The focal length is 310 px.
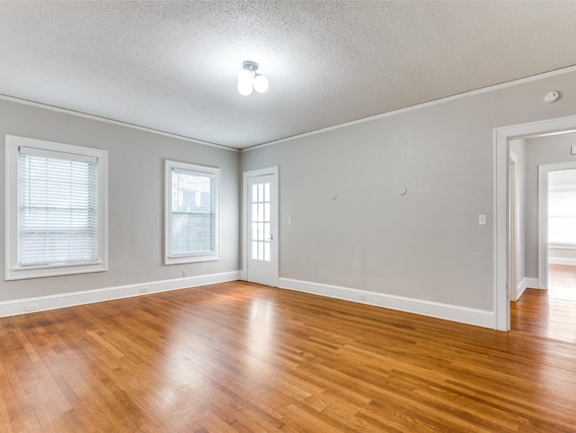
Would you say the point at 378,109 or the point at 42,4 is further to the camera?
the point at 378,109

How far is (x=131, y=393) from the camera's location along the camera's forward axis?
2.25 metres

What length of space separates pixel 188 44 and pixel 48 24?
106cm

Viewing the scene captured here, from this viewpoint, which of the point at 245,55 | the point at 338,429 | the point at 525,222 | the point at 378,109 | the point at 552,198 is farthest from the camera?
the point at 552,198

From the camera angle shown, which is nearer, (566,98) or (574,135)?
(566,98)

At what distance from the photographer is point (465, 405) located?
6.57 feet

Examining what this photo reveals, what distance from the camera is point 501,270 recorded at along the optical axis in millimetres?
3383

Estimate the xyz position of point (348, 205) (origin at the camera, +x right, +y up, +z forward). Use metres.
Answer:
(0.96, 0.18, 4.86)

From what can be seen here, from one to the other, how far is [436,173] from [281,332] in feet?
8.96

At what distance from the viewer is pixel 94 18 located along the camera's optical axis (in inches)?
96.9

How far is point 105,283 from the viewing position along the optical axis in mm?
4903

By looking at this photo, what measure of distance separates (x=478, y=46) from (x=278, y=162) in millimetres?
3800

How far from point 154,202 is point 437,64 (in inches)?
184

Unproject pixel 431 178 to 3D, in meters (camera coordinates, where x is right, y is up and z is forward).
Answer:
(1.87, 0.49, 3.96)

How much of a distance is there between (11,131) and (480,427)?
226 inches

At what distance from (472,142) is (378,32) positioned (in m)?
1.92

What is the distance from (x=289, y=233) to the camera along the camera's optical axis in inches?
227

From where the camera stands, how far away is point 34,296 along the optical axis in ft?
14.2

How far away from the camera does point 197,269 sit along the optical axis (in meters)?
6.03

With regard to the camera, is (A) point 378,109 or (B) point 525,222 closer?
(A) point 378,109

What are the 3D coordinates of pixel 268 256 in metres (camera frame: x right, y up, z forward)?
(-0.37, -0.77, 6.10)

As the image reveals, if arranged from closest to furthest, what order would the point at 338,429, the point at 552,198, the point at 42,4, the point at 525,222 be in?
the point at 338,429
the point at 42,4
the point at 525,222
the point at 552,198

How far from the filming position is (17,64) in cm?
323
